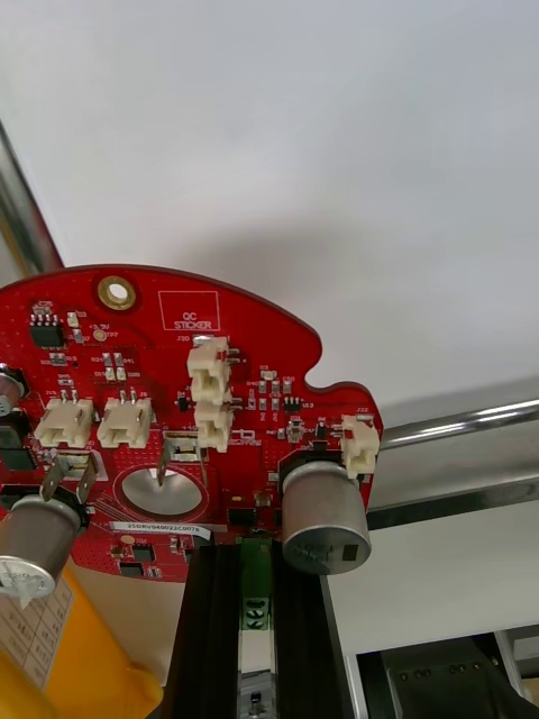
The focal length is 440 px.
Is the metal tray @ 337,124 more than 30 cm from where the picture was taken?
no
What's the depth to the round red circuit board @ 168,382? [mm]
I'd say 86 mm.
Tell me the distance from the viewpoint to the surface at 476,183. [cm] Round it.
13 cm.
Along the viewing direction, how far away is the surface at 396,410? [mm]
The camera is 171 mm from the surface at 396,410.
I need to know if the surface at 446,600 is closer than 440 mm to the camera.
yes
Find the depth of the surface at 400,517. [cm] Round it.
I'd say 16 cm.
